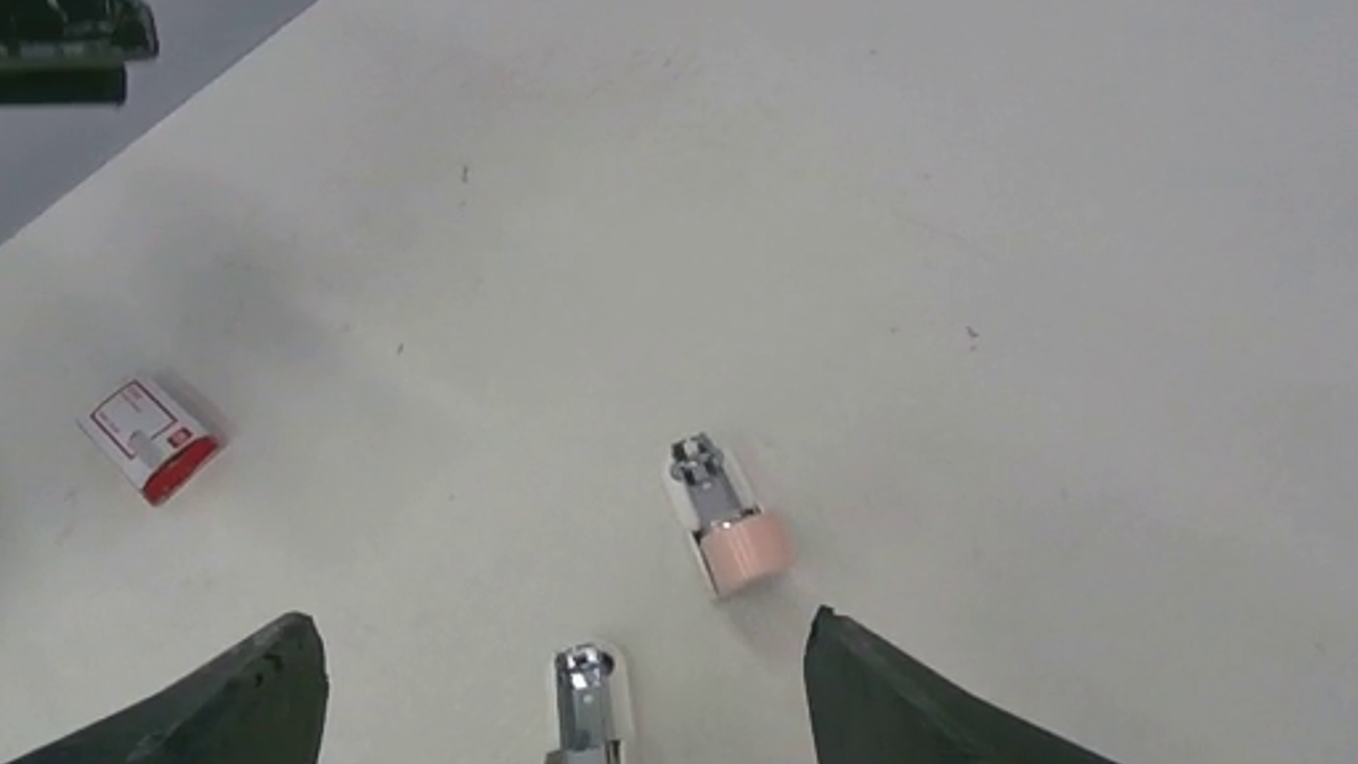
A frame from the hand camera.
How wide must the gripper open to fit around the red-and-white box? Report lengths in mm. 37 mm
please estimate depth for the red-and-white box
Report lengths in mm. 447 mm
